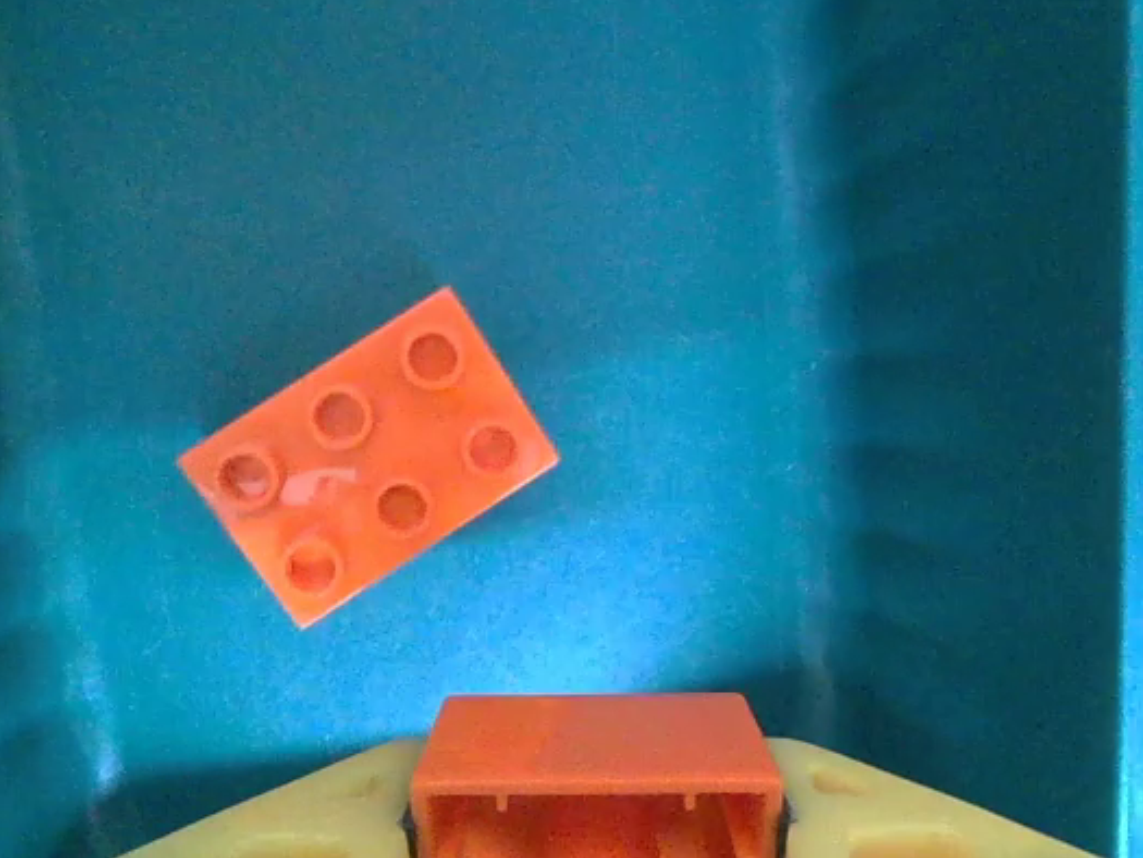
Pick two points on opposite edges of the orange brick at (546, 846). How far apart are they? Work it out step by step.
Real size ~ 2.9 cm
Edges: (416, 846), (778, 846)
Size in pixels = 778 - 416 = 362 px
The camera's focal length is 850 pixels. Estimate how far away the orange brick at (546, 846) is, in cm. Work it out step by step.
Distance from the camera = focal length * real size / size in pixels = 850 * 2.9 / 362 = 6.8 cm
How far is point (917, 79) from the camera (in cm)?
12.7
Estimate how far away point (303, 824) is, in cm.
7.2
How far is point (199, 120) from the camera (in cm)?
13.4
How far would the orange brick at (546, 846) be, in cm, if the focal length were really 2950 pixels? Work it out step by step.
Distance from the camera = focal length * real size / size in pixels = 2950 * 2.9 / 362 = 23.6 cm
